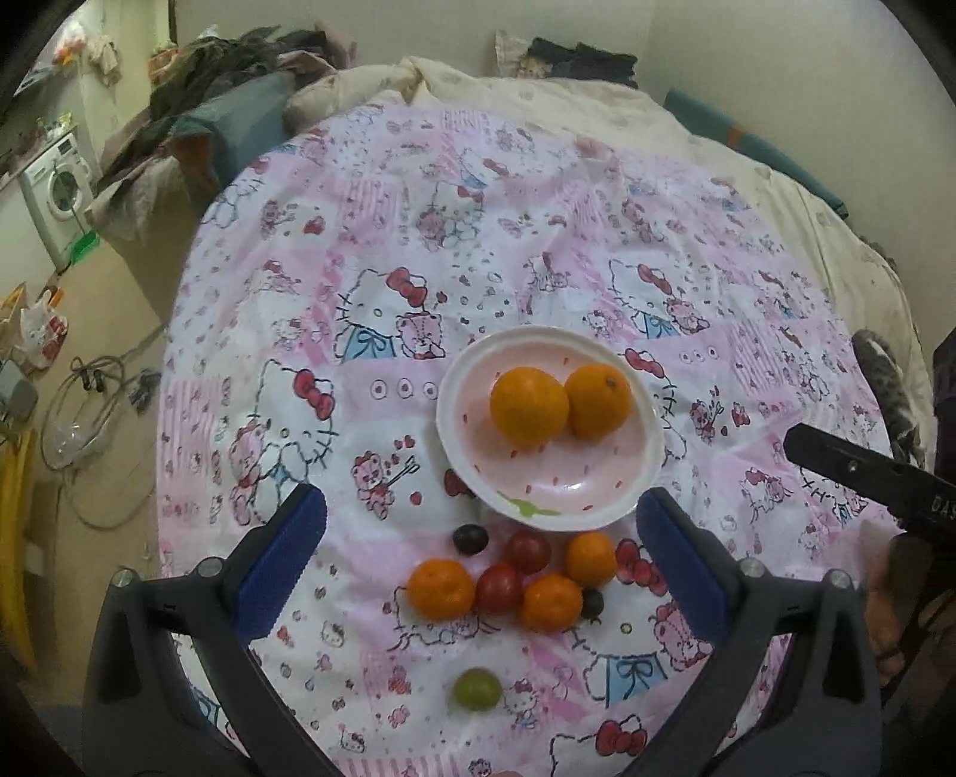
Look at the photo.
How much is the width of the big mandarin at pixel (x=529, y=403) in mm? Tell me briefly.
The big mandarin at pixel (x=529, y=403) is roughly 63 mm across.
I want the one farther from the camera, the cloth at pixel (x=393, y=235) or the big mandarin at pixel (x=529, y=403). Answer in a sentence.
In terms of distance to the camera, between the cloth at pixel (x=393, y=235) and the big mandarin at pixel (x=529, y=403) the larger belongs to the cloth.
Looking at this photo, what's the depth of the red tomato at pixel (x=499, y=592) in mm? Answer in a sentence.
The red tomato at pixel (x=499, y=592) sits 217 mm from the camera.
